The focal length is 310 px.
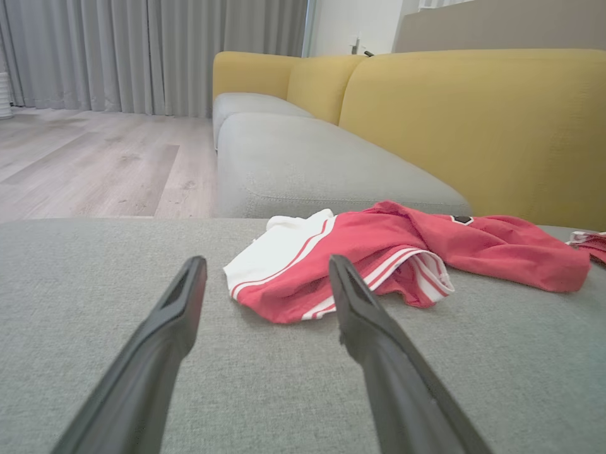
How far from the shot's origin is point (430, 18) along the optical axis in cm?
148.4

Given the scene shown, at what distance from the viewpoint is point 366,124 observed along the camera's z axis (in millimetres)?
1362

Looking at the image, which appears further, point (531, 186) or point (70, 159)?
point (70, 159)

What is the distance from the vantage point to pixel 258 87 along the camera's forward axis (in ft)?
8.648

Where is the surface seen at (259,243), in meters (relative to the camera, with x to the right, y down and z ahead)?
(-0.042, 0.016, 0.299)

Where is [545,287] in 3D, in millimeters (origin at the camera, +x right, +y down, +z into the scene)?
(240, 61, 326)

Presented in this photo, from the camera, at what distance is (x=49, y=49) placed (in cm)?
263.0

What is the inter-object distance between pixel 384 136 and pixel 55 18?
129.42 inches

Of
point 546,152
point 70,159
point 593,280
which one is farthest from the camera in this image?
point 70,159

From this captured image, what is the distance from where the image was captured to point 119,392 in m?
0.052

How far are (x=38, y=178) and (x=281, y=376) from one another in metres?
1.675

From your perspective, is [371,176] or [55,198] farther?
[55,198]

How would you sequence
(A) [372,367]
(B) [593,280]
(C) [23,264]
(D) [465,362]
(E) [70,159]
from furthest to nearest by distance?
(E) [70,159]
(B) [593,280]
(C) [23,264]
(D) [465,362]
(A) [372,367]

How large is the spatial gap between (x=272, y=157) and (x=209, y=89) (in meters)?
2.921

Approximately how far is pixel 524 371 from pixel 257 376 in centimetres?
19.0

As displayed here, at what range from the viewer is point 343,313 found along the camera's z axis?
0.306 ft

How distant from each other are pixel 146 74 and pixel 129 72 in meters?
0.157

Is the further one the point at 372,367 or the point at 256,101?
the point at 256,101

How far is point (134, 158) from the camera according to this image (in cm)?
174.6

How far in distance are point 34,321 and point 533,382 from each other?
35.6cm

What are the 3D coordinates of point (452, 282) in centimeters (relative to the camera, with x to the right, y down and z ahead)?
(14.5, 5.4, 31.6)

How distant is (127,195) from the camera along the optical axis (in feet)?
4.161

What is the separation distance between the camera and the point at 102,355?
18.1 centimetres
